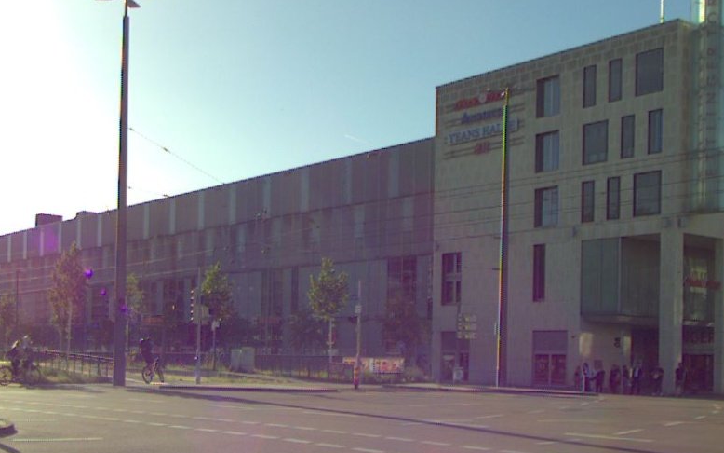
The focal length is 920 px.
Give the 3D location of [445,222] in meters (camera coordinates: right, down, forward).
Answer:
(5.73, -0.21, 69.97)

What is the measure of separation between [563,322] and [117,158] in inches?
1445

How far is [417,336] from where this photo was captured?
7081 centimetres

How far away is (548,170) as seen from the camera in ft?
212

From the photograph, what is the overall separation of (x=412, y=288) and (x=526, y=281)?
9680 millimetres

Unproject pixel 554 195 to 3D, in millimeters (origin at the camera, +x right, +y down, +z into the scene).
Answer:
(12046, -1735, 64183)

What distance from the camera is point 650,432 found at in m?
16.7

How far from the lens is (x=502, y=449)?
13113mm

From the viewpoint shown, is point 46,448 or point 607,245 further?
point 607,245

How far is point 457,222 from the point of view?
227 ft

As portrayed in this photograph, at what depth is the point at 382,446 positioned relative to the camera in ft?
42.0

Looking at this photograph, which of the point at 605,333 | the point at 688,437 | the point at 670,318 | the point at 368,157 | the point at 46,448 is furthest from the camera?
the point at 368,157

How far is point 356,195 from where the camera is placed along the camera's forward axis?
7695 centimetres

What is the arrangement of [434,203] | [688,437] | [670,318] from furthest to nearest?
[434,203] > [670,318] > [688,437]

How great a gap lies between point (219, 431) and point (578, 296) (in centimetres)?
5104

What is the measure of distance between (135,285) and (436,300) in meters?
22.1

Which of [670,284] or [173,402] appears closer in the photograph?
[173,402]

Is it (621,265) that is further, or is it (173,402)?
(621,265)

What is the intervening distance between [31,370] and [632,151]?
134ft

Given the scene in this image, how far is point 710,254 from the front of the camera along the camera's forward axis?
62465mm

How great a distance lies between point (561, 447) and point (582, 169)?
50.9 m

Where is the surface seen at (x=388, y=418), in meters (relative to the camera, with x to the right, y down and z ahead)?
(0.48, 3.40, 17.14)

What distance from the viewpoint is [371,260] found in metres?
74.6
